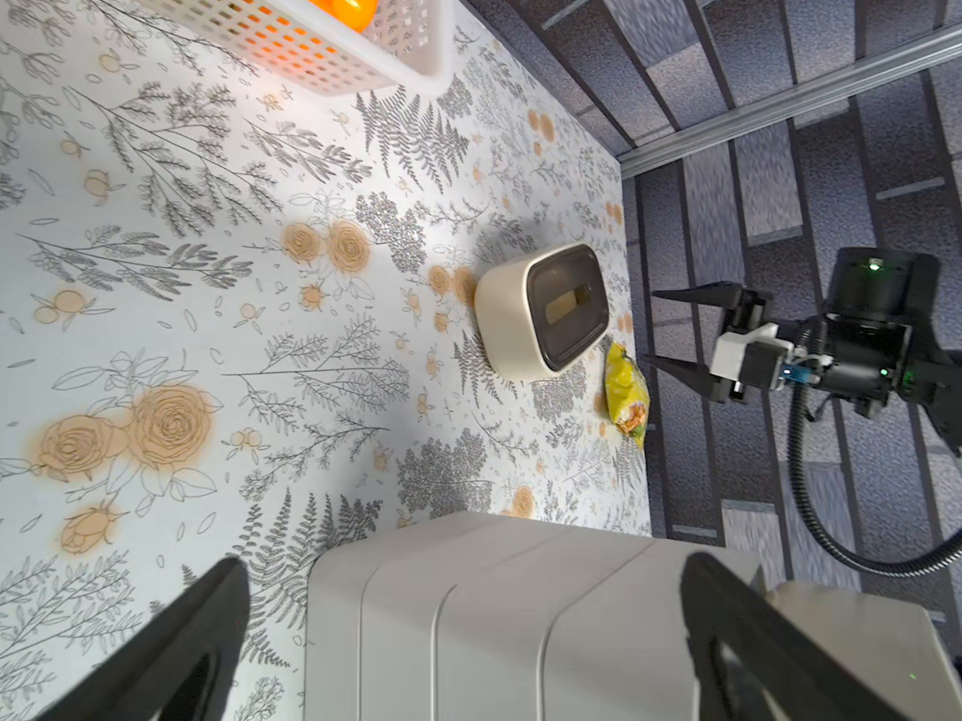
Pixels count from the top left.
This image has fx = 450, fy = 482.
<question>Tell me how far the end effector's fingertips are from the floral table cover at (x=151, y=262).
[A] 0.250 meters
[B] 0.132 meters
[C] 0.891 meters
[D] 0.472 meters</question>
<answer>A</answer>
